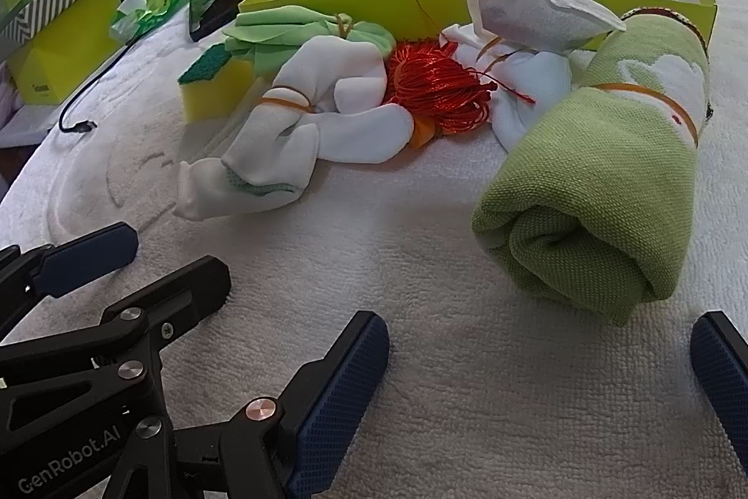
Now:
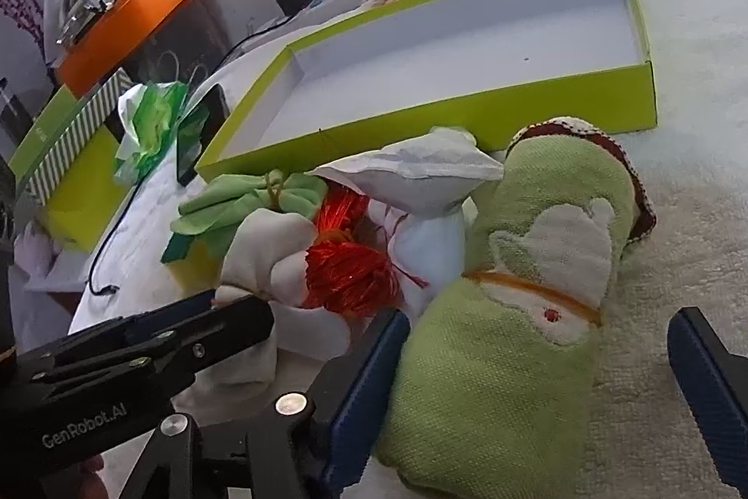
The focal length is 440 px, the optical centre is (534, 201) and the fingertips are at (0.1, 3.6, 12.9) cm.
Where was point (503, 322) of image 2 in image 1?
[644, 111]
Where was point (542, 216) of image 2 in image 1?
[664, 57]
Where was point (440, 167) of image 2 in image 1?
[580, 6]
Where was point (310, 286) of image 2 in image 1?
[399, 87]
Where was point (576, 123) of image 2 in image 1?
[679, 14]
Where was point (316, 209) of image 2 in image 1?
[389, 50]
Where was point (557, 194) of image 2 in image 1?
[673, 48]
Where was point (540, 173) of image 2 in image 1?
[659, 32]
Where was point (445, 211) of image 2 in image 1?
[562, 49]
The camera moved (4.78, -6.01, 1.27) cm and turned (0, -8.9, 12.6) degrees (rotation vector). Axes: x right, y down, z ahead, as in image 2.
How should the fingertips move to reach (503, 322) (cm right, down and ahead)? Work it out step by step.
In image 1: (644, 111)
Lens distortion: small
Without the rotation = (644, 111) rotated by (0, 8.9, -12.6) degrees = (696, 76)
Shift in y = 76 - 322 = -246 px
Pixels from centre = 76 - 201 = -125 px
Depth = (focal length * move down - pixels from centre * move ahead) / shift = (440 * (-6.01) - (-125) * 1.27) / (-246) = (-2644.4 - (-158.75)) / (-246) = -2485.65 / (-246) = 10.1 cm
Right of the camera = (x - centre x) * depth / focal length = (503 - 534) * 10.1 / 440 = -0.7 cm
Down from the camera = (y - centre y) * depth / focal length = (322 - 201) * 10.1 / 440 = 2.8 cm
Offset = (right, down, depth) - fingertips = (-0.7, 2.8, 10.1) - (0.1, 3.6, 12.9) = (-0.8, -0.8, -2.8) cm
Would the fingertips close on that exact spot? maybe
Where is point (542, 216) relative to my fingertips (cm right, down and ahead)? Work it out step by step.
In image 1: (664, 57)
Lens distortion: small
Without the rotation = (664, 57) rotated by (0, 8.9, -12.6) degrees = (704, 15)
Shift in y = 15 - 216 = -201 px
Pixels from centre = 15 - 201 = -186 px
Depth = (focal length * move down - pixels from centre * move ahead) / shift = (440 * (-6.01) - (-186) * 1.27) / (-201) = (-2644.4 - (-236.22)) / (-201) = -2408.18 / (-201) = 12.0 cm
Right of the camera = (x - centre x) * depth / focal length = (542 - 534) * 12.0 / 440 = 0.2 cm
Down from the camera = (y - centre y) * depth / focal length = (216 - 201) * 12.0 / 440 = 0.4 cm
Offset = (right, down, depth) - fingertips = (0.2, 0.4, 12.0) - (0.1, 3.6, 12.9) = (0.1, -3.2, -0.9) cm
Would the fingertips close on that exact spot? no
